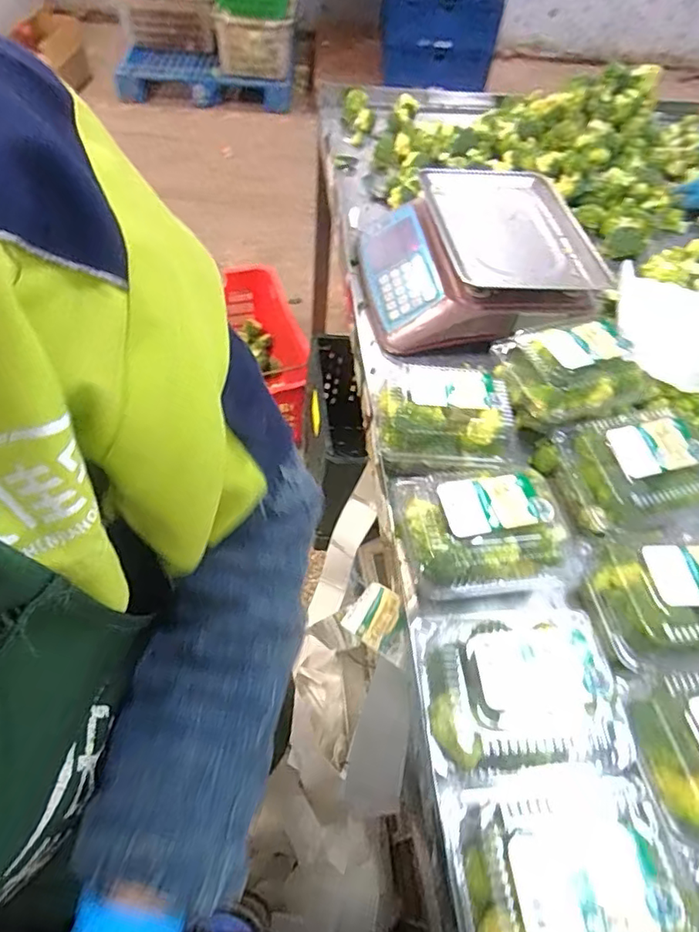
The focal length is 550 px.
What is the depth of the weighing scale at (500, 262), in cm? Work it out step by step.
Endpoints: (358, 273), (612, 273)
True size ≈ 42.4 cm
Size in pixels = 612 - 358 = 254 px
Distance = focal length × true size / size in pixels = 550 × 42.4 / 254 = 91.8 cm
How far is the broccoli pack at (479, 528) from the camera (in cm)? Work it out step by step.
Endpoints: (397, 536), (570, 536)
True size ≈ 18.7 cm
Size in pixels = 570 - 397 = 173 px
Distance = focal length × true size / size in pixels = 550 × 18.7 / 173 = 59.5 cm
